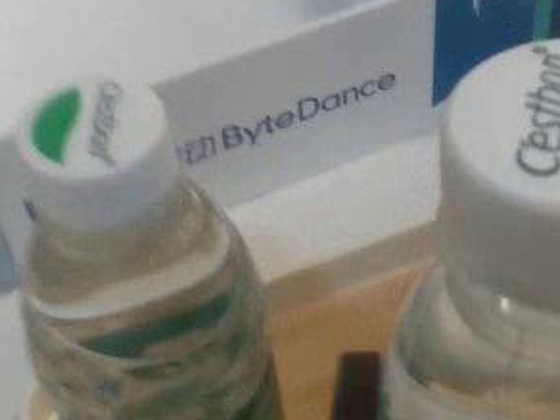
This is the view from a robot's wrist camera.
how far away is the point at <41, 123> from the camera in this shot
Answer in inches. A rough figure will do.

Maybe 10 inches.

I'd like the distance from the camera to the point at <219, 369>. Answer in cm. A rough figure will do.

The camera is 28 centimetres from the point at <219, 369>.

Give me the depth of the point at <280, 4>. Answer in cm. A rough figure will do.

That's 55 centimetres.

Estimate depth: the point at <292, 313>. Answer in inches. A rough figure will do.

That's 17 inches.

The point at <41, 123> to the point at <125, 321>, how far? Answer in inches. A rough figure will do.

2 inches

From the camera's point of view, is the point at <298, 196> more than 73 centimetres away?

No

